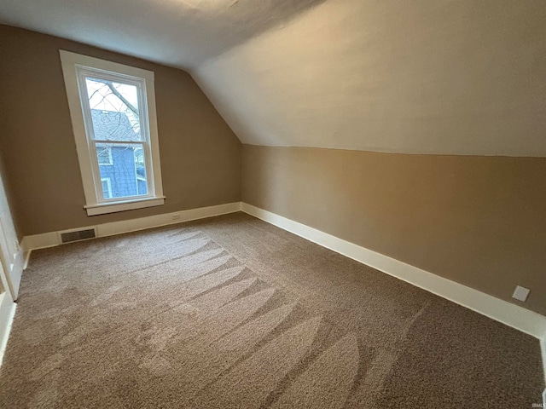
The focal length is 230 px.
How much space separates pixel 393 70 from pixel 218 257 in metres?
2.28

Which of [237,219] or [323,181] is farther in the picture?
[237,219]

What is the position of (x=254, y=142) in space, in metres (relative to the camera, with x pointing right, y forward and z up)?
(-0.30, 3.71, 1.00)

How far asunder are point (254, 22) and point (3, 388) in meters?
2.68

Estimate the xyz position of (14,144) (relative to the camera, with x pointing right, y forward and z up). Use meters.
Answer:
(-2.56, 2.27, 0.60)

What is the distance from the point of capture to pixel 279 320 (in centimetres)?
168

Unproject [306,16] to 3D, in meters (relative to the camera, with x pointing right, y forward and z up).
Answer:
(0.23, 1.56, 1.28)

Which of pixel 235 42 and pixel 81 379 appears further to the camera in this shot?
pixel 235 42

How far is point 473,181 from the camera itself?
5.97 ft

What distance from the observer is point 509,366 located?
1418 millimetres

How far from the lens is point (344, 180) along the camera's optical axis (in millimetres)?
2672

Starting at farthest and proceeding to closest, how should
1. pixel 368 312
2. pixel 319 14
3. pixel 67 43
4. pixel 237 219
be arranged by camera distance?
pixel 237 219, pixel 67 43, pixel 368 312, pixel 319 14

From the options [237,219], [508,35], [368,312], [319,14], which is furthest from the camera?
[237,219]

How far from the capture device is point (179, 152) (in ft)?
10.9

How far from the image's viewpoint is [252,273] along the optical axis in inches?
89.4

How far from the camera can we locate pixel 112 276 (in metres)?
2.11

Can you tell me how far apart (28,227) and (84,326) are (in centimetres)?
173

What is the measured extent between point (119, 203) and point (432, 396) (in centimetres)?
347

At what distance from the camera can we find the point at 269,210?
3721 mm

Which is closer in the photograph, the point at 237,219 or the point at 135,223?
the point at 135,223

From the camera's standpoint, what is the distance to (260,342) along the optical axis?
4.90 feet

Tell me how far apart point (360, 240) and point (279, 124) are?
5.66 feet

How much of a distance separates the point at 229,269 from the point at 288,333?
0.94 m
